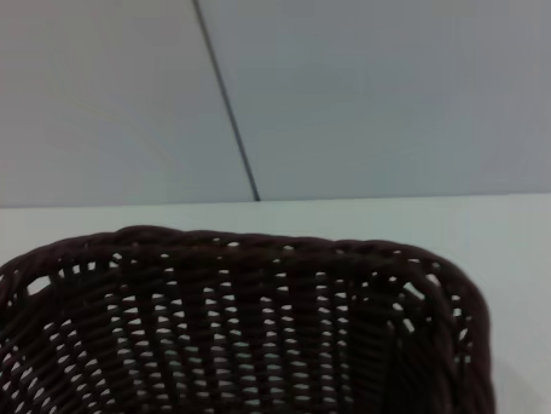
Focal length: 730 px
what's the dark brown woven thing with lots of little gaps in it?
a basket
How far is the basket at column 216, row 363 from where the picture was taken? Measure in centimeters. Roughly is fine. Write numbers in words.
Thirty-nine centimetres.
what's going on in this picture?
a dark brown woven basket sits on a white surface, with pale grey panels split by a thin dark line behind it.
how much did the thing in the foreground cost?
can't tell from the photo
